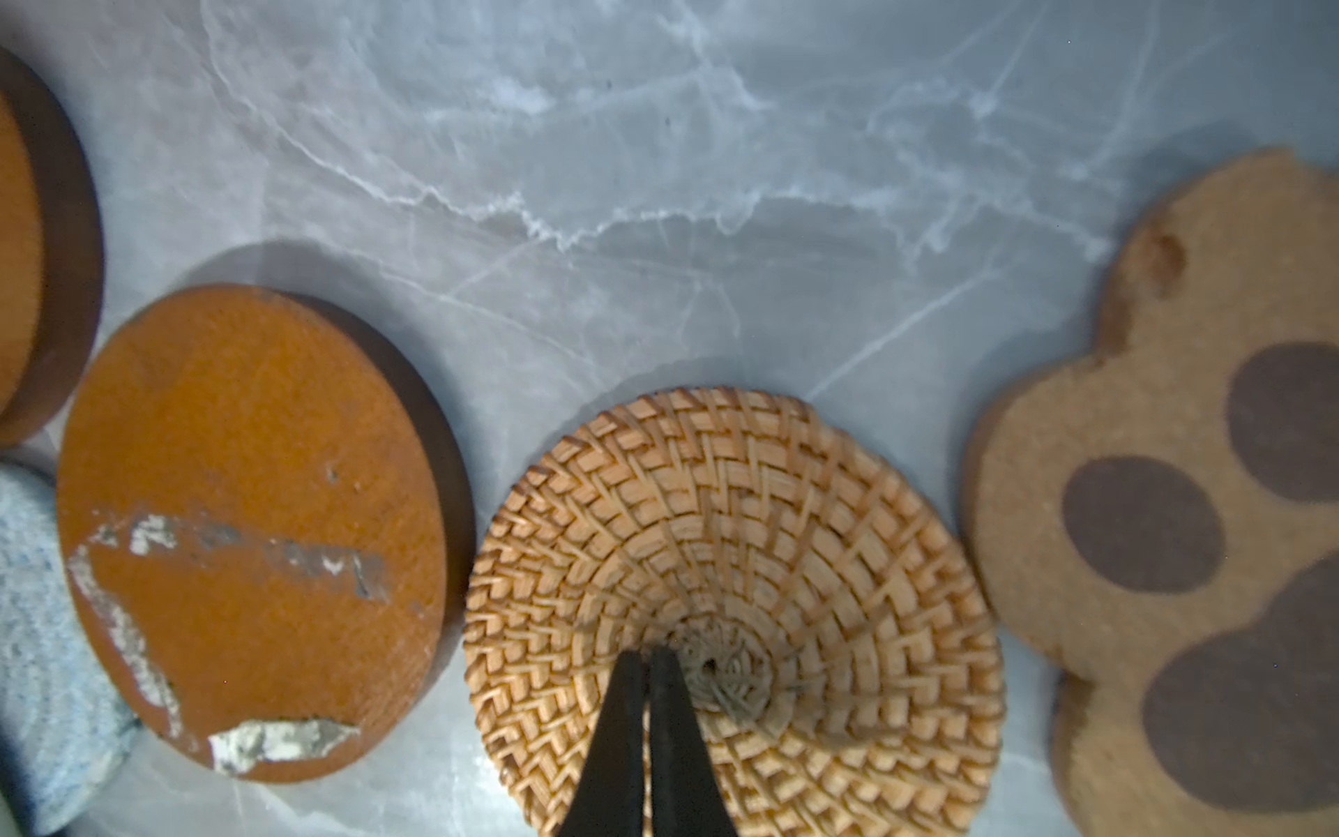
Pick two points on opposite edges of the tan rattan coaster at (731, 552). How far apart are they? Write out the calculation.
True size ≈ 10.3 cm
Opposite edges: (466, 612), (988, 612)
Apparent size = 988 − 466 = 522 px
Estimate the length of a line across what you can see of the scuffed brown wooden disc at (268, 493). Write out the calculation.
True size ≈ 11.0 cm
Opposite edges: (212, 768), (309, 298)
Apparent size = √((309 − 212)² + (768 − 298)²) = 480 px
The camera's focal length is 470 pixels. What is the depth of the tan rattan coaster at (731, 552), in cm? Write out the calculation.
Depth = focal length × true size ÷ apparent size = 470 × 10.3 ÷ 522 = 9.3 cm
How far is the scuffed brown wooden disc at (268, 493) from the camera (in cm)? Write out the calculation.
Depth = focal length × true size ÷ apparent size = 470 × 11.0 ÷ 480 = 10.8 cm
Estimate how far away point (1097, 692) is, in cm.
8.1
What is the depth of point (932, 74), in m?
0.084
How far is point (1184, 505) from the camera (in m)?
0.076
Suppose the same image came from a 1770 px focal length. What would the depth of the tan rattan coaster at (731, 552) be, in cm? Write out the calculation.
Depth = focal length × true size ÷ apparent size = 1770 × 10.3 ÷ 522 = 34.9 cm
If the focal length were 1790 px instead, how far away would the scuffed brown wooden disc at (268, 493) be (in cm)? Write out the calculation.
Depth = focal length × true size ÷ apparent size = 1790 × 11.0 ÷ 480 = 41.0 cm
